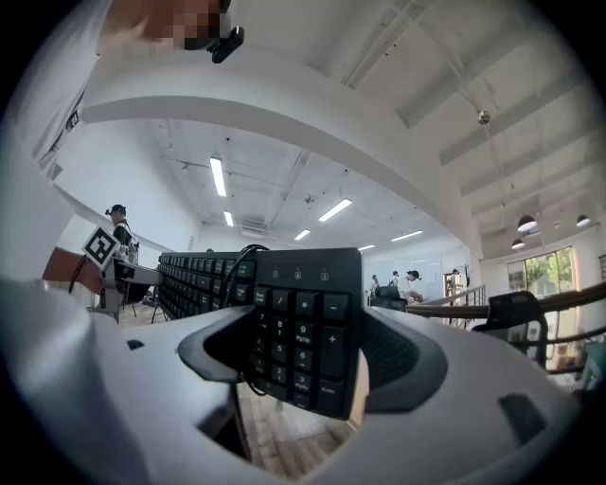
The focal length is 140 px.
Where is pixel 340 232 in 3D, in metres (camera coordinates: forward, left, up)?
(6.451, -1.456, 0.231)

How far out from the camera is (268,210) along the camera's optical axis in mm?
4659

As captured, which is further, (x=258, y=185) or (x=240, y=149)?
(x=258, y=185)

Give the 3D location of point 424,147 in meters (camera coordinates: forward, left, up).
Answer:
(1.765, -1.967, 1.534)

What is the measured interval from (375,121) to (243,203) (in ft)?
13.418

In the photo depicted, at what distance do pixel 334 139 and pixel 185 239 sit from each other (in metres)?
5.178

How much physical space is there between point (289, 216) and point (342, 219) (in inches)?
78.85

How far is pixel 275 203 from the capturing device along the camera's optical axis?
4230 millimetres

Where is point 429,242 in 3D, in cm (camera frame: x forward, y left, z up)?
(460.0, -473.2, -17.8)

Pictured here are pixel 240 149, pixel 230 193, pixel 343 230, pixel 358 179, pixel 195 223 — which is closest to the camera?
pixel 240 149

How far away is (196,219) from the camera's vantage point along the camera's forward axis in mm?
4440

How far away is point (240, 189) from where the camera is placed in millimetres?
3613

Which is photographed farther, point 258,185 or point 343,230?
point 343,230

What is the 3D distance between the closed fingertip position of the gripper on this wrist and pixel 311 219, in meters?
5.322

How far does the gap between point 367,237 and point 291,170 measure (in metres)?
5.180

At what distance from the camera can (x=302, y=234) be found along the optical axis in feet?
16.107

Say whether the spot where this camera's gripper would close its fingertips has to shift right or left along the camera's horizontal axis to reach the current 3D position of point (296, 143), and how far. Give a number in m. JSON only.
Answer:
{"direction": "left", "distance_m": 0.085}

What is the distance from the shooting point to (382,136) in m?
1.256

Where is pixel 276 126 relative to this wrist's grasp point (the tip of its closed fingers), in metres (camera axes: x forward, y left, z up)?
(0.733, 0.218, 0.836)

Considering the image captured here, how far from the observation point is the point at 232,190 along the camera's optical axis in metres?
3.624

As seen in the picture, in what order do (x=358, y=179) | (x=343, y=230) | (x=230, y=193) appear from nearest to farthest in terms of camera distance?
(x=358, y=179), (x=230, y=193), (x=343, y=230)

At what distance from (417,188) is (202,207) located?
5781 millimetres

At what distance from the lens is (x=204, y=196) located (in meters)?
3.750

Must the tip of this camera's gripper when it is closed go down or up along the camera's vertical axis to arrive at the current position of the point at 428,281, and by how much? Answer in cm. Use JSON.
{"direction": "down", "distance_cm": 158.0}

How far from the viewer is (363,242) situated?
22.786 feet

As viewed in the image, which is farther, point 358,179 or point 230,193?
point 230,193

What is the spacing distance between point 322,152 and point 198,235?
5.810 m
